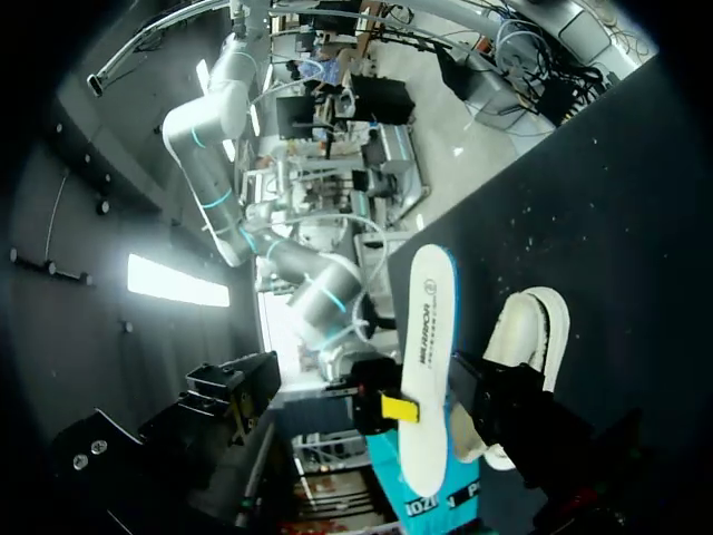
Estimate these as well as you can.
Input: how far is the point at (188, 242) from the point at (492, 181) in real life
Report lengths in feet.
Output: approximately 12.1 ft
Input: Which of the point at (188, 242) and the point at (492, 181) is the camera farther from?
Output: the point at (188, 242)
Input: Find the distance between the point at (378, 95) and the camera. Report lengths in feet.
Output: approximately 5.3 ft
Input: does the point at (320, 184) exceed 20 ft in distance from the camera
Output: no
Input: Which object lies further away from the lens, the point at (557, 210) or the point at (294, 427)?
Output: the point at (294, 427)
